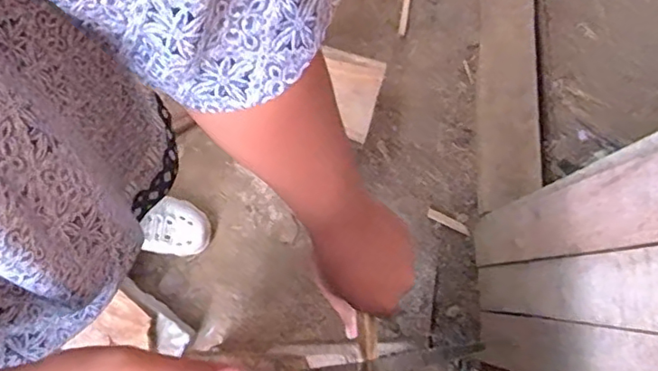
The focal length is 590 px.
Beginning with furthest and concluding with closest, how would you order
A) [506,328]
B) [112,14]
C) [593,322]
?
1. [506,328]
2. [593,322]
3. [112,14]

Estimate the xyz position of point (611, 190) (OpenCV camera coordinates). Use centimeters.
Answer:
(32.5, 0.6, 67.6)

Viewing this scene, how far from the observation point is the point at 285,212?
1.271 m

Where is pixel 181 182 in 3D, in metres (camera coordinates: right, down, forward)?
(-0.319, -0.007, 1.266)

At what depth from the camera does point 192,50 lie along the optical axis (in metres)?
0.255

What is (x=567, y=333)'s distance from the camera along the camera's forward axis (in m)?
0.814

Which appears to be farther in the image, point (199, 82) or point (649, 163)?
point (649, 163)

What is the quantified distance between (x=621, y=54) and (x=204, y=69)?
146.9 cm

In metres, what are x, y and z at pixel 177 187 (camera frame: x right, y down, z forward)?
(-0.326, 0.005, 1.263)

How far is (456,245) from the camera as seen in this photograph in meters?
1.286

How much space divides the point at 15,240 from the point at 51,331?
0.157 metres

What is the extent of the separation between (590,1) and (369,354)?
1.301 metres

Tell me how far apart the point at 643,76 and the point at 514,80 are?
408 mm

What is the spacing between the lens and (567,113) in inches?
55.89

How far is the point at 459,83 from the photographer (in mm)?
1342

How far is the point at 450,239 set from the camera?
1286 millimetres

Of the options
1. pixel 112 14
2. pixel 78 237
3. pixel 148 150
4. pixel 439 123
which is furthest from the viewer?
pixel 439 123

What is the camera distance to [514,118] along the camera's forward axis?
129.6 centimetres

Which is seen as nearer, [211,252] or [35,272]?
[35,272]

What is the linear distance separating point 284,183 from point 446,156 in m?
0.979

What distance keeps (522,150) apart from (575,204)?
0.527 m

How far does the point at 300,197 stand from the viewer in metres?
0.411

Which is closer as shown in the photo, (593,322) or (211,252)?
(593,322)
